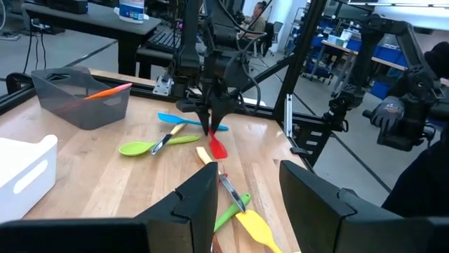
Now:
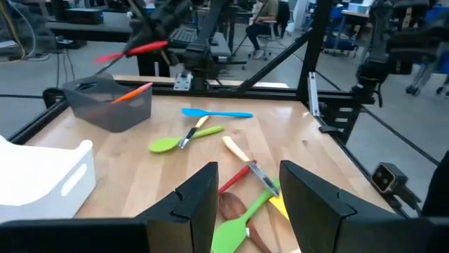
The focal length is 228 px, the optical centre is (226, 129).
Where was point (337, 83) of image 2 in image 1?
[312, 108]
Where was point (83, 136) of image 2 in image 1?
[48, 130]
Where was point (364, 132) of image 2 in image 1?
[331, 156]
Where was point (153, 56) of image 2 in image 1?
[136, 56]
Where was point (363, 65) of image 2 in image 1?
[336, 93]
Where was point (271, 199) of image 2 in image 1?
[237, 215]
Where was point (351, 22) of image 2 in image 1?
[329, 52]
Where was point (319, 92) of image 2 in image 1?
[294, 114]
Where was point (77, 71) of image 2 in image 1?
[50, 58]
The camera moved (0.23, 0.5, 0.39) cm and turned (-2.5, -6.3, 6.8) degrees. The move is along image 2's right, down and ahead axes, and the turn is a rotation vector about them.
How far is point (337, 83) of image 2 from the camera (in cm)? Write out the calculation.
Match in image 1: (312, 108)
Lens distortion: small
Corrected for the turn = (312, 108) rotated by (2.5, 6.3, -6.8) degrees = (339, 84)
Shift in x = 339 - 337 = 2 px, too small to triangulate
Estimated depth ≈ 361.5 cm
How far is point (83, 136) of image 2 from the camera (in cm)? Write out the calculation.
Match in image 1: (48, 130)
Lens distortion: small
Corrected for the turn = (48, 130) rotated by (2.5, 6.3, -6.8) degrees = (86, 138)
Shift in x = 86 - 83 = 3 px, too small to triangulate
Estimated depth ≈ 52.1 cm
